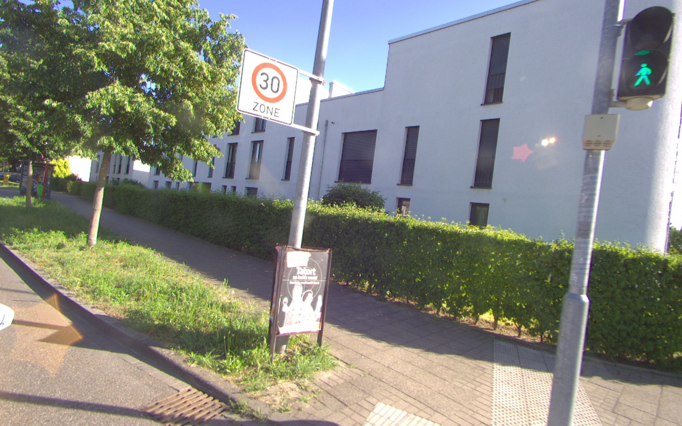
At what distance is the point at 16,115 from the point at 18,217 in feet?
16.4

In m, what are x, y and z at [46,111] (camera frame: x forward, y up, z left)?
(13.66, 4.16, 11.54)

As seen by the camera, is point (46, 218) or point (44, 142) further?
point (44, 142)

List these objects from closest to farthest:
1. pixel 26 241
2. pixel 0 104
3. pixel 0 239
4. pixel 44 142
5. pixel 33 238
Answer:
pixel 26 241 < pixel 33 238 < pixel 0 239 < pixel 0 104 < pixel 44 142

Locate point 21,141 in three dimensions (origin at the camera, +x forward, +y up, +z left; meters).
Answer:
(13.84, 3.07, 12.68)

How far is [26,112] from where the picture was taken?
14833 millimetres

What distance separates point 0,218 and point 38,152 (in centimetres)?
464

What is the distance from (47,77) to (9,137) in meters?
8.75

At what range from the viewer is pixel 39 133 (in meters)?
13.8

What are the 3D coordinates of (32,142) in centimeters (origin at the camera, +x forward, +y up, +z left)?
(1363, 301, 1206)

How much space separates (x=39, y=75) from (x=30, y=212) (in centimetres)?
854

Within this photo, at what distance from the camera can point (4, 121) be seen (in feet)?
45.7

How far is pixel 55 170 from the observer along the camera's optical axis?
1016 inches

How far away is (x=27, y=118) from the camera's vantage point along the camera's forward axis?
13.8 metres

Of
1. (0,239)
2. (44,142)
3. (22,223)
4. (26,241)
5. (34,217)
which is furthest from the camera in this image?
(44,142)

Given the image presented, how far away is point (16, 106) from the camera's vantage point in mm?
13792

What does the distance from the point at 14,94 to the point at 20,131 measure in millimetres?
1859

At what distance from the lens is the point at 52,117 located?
13.6 metres

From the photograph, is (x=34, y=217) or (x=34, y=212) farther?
(x=34, y=212)

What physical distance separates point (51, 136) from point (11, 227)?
6.16 metres

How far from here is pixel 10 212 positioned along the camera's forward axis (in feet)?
43.0

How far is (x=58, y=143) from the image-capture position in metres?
14.5

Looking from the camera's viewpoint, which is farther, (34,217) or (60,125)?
(60,125)
